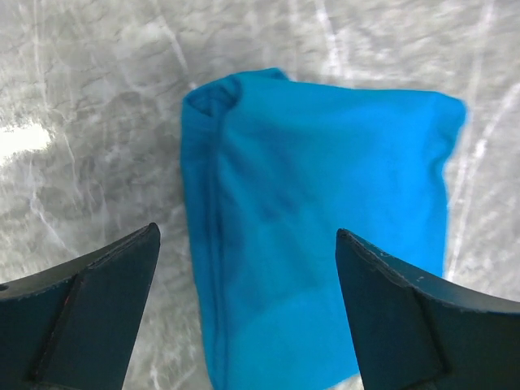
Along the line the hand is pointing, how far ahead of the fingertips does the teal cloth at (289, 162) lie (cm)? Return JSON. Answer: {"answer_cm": 5.1}
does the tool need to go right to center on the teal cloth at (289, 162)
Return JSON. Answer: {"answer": true}
